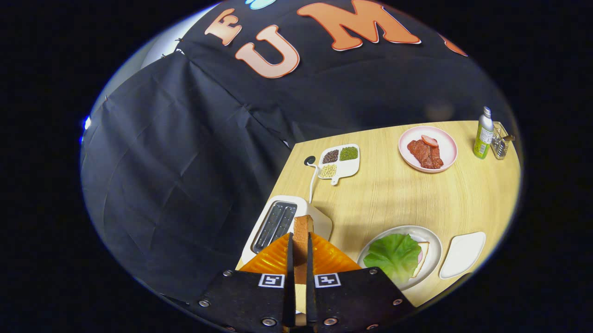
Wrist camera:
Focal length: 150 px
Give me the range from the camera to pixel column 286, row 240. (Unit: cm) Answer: It's roughly 12.5 centimeters from the lens.
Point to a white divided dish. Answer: column 339, row 163
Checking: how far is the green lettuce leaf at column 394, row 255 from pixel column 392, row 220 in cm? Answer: roughly 11.2 centimeters
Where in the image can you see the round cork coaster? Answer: I can't see the round cork coaster here.
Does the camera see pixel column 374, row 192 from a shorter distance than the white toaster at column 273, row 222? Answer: Nope
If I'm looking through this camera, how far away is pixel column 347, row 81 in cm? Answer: That's 49.8 centimeters.
